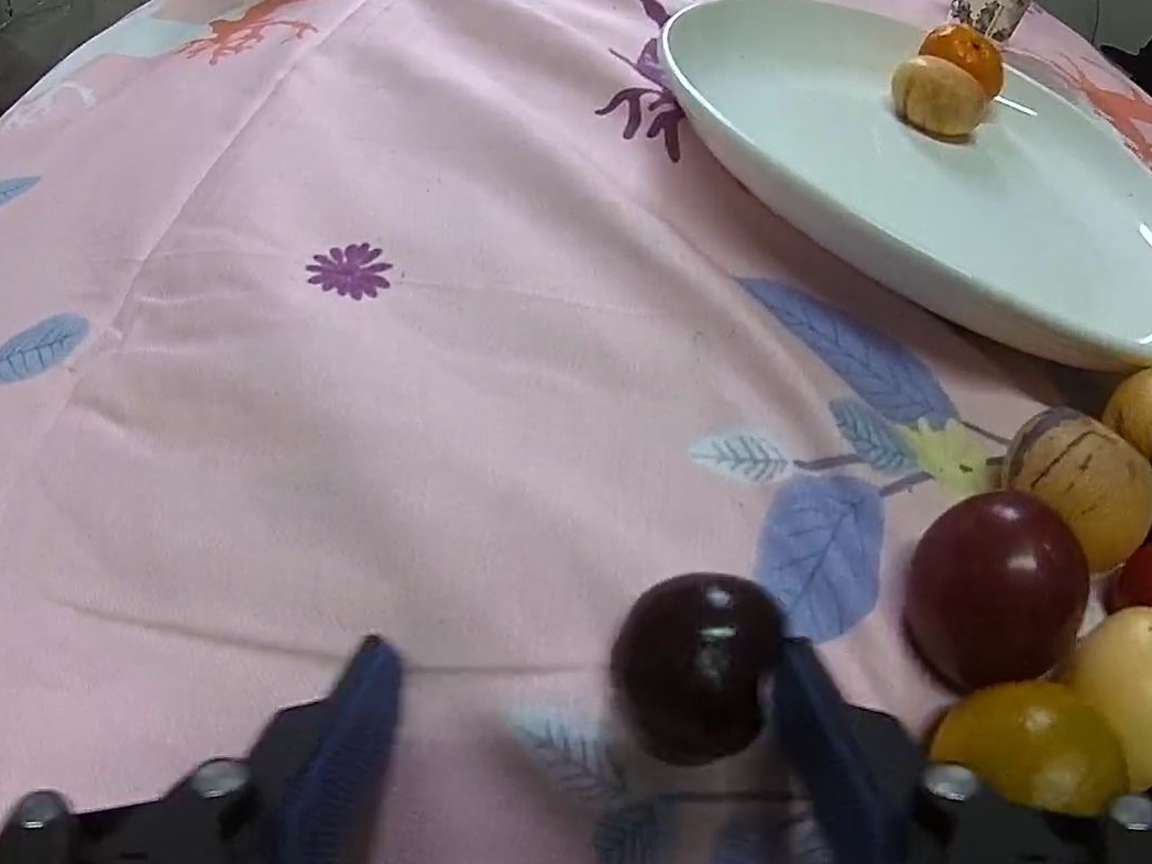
Jaw opening for the dark plum, in inches? No need to be exact.
Approximately 1 in.
